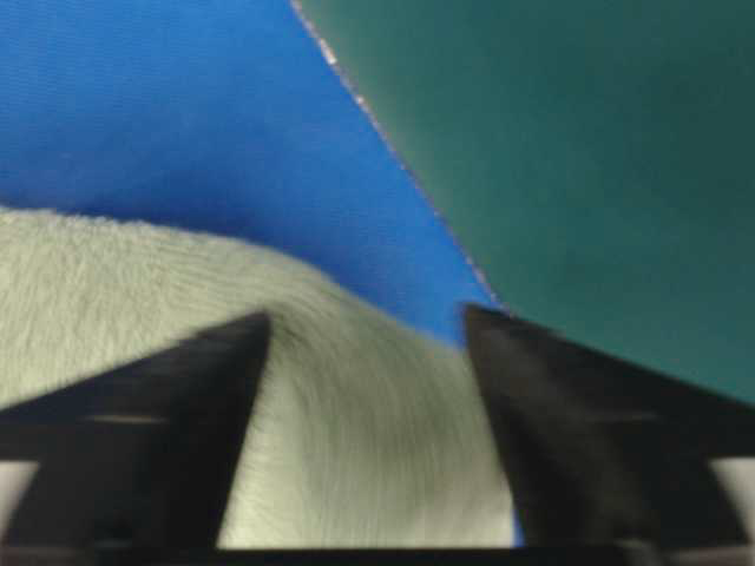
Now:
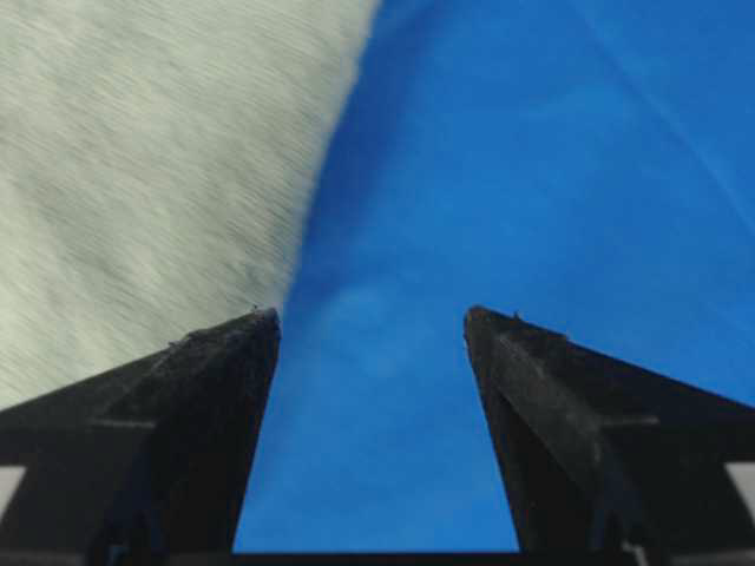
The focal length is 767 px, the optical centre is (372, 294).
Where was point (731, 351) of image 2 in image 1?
out of view
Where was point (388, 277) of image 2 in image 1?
out of view
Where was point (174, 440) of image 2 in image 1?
on the gripper
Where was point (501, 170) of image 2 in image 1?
out of view
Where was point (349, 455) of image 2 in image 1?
out of view
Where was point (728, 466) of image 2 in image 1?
on the gripper
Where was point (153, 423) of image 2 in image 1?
on the gripper
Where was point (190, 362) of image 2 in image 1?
on the gripper
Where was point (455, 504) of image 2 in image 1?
out of view
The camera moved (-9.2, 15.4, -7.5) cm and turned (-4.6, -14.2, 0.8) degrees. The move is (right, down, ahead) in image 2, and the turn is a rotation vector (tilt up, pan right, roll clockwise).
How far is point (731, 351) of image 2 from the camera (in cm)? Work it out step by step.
In image 1: out of view, so can't triangulate
Depth by eye ≈ 31.0 cm
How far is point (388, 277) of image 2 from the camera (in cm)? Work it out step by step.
In image 1: out of view, so can't triangulate
Depth by eye ≈ 30.7 cm
